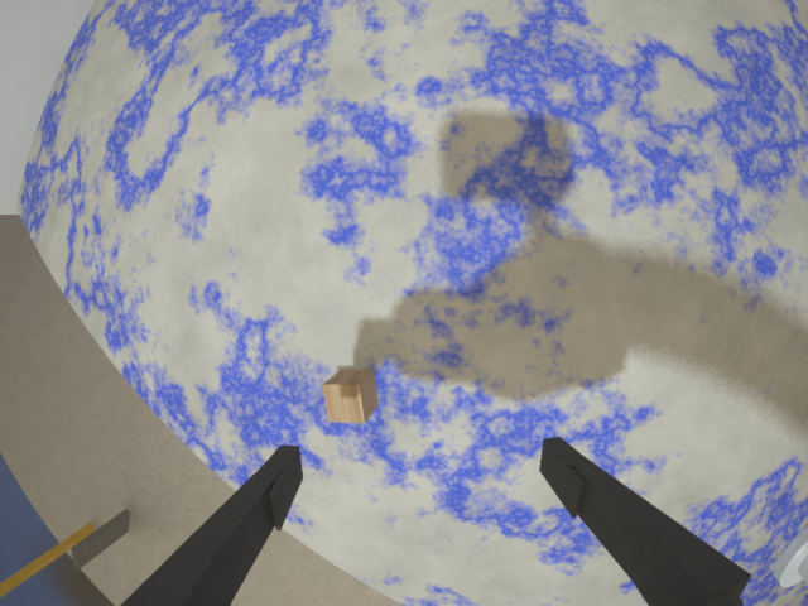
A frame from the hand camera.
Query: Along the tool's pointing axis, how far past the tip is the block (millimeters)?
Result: 78 millimetres
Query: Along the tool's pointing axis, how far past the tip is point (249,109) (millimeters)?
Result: 118 millimetres
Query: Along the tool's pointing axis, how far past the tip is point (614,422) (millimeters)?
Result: 68 millimetres
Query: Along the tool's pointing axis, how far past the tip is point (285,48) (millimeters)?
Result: 109 millimetres
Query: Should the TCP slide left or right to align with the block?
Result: left
